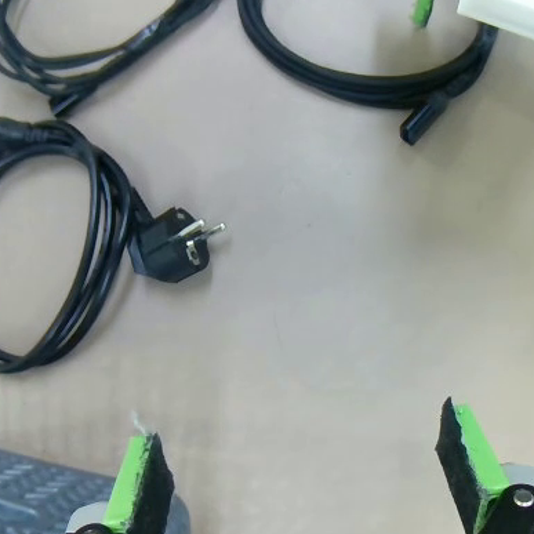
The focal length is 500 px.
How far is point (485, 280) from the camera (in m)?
0.275
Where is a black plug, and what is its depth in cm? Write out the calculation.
Location: (167, 246)
Edge pixels: (155, 279), (180, 208)
Apparent span = sqrt((180 - 155)^2 + (279 - 208)^2) = 75 px
True span ≈ 4.0 cm
Distance = focal length * true span / apparent span = 500 * 4.0 / 75 = 26.7 cm
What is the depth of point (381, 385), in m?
0.279
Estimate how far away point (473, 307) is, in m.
0.276
